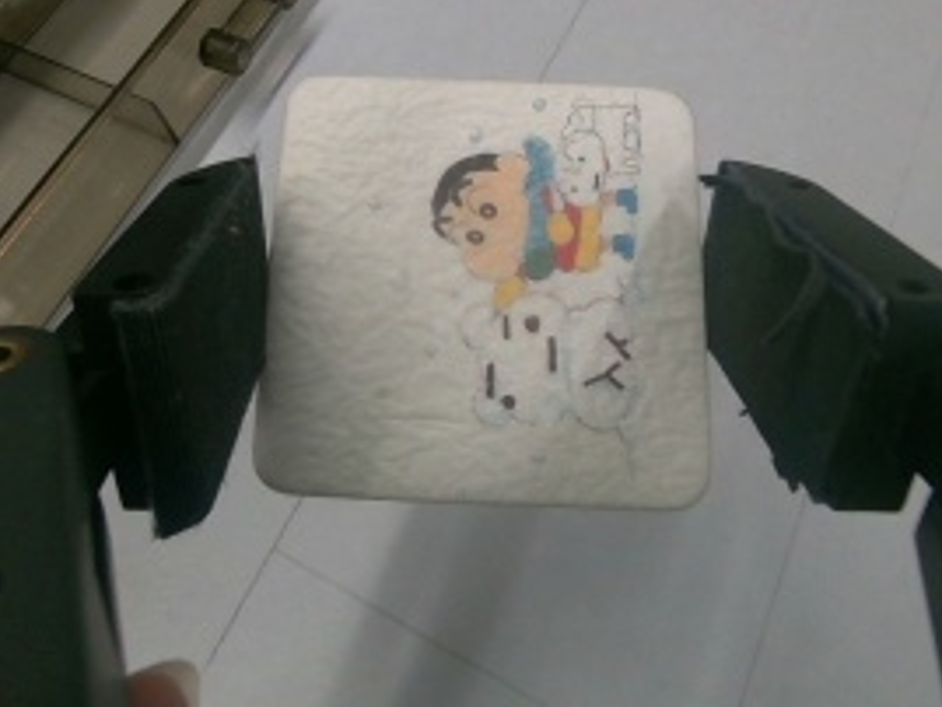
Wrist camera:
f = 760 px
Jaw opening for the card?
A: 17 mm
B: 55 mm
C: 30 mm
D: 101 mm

B

